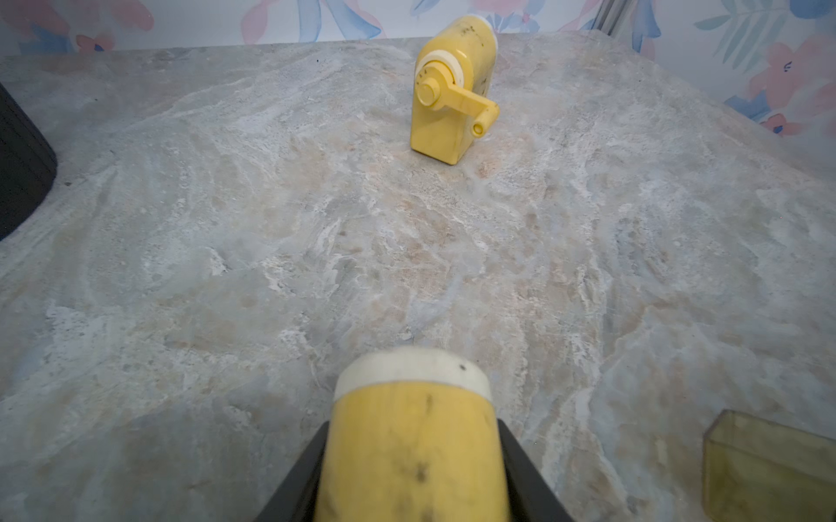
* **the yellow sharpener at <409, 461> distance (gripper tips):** 4.2 cm
